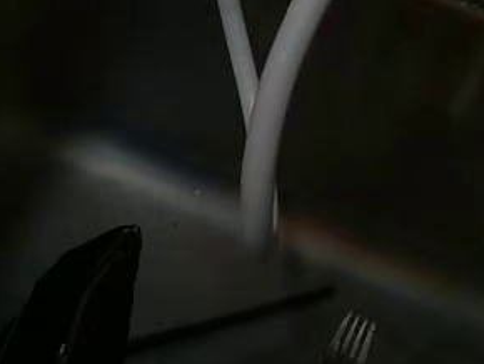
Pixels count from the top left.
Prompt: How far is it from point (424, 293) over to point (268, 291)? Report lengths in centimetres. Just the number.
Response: 10.9

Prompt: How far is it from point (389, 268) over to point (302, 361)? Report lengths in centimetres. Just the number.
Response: 8.9

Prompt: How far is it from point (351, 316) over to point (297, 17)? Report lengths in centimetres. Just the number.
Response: 28.0

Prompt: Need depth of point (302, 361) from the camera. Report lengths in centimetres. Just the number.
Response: 40.9

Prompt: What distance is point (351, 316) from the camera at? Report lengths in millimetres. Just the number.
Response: 433

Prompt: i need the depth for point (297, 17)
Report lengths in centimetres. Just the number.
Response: 19.4

